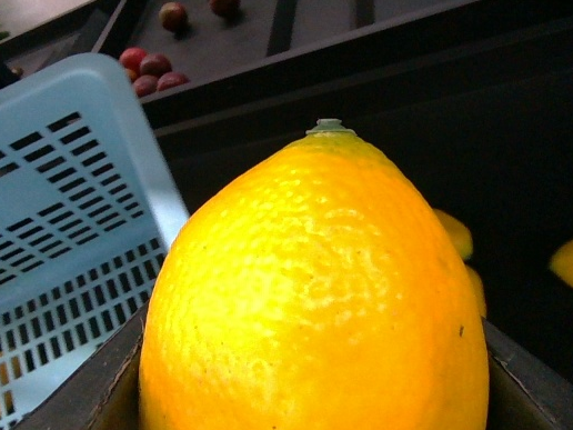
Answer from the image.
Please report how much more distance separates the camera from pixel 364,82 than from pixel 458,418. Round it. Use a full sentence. Behind pixel 458,418, at a greater camera distance, sits pixel 364,82, by 62 centimeters.
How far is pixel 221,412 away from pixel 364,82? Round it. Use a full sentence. The 3D distance between pixel 221,412 and pixel 364,82 comes to 68 centimeters.
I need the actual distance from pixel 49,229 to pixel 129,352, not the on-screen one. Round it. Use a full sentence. Measured point to point, pixel 49,229 and pixel 129,352 are 35 centimeters apart.
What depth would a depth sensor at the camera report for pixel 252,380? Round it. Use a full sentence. The camera sees pixel 252,380 at a depth of 6 centimeters.
